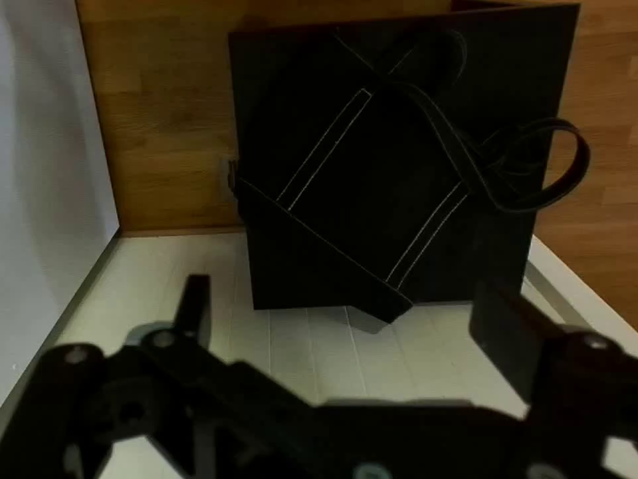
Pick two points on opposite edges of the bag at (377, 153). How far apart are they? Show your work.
Actual size ~ 45.5 cm
Opposite edges: (278, 74), (478, 234)
Apparent size = sqrt((478 - 278)**2 + (234 - 74)**2) = 256 px
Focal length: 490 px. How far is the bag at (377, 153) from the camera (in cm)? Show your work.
Depth = focal length * actual size / apparent size = 490 * 45.5 / 256 = 87.1 cm
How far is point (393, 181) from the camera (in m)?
0.841
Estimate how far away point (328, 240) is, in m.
0.862
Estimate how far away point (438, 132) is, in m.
0.781
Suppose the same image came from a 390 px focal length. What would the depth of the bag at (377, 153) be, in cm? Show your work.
Depth = focal length * actual size / apparent size = 390 * 45.5 / 256 = 69.3 cm
